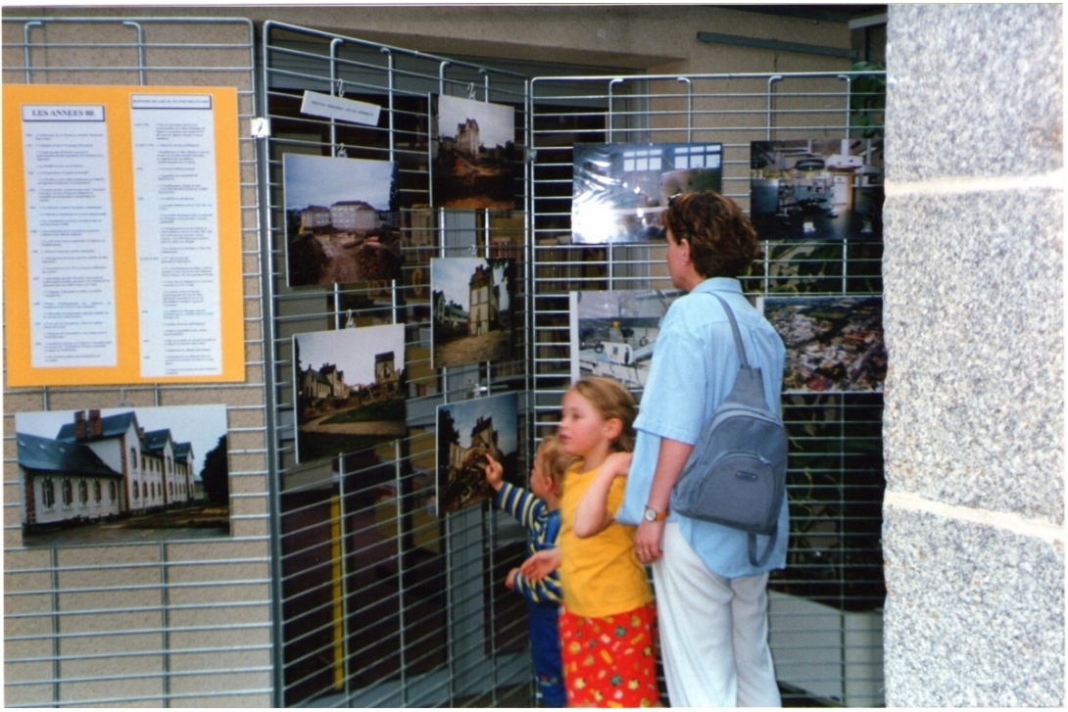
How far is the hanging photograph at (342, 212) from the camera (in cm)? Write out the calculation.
Endpoints: (339, 156), (339, 284)
Physical size: about 31.9 cm
Apparent size = 284 - 156 = 128 px
Focal length: about 1000 px
Depth = focal length * physical size / apparent size = 1000 * 31.9 / 128 = 249.2 cm
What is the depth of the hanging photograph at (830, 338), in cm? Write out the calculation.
Endpoints: (756, 301), (882, 301)
Physical size: about 39.2 cm
Apparent size = 882 - 756 = 126 px
Depth = focal length * physical size / apparent size = 1000 * 39.2 / 126 = 311.1 cm
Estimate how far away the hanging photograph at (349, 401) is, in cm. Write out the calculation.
Endpoints: (348, 328), (348, 452)
Physical size: about 31.9 cm
Apparent size = 452 - 328 = 124 px
Depth = focal length * physical size / apparent size = 1000 * 31.9 / 124 = 257.3 cm
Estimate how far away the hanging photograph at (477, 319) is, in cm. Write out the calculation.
Endpoints: (472, 256), (471, 364)
Physical size: about 32.0 cm
Apparent size = sqrt((472 - 471)^2 + (364 - 256)^2) = 108 px
Depth = focal length * physical size / apparent size = 1000 * 32.0 / 108 = 296.3 cm
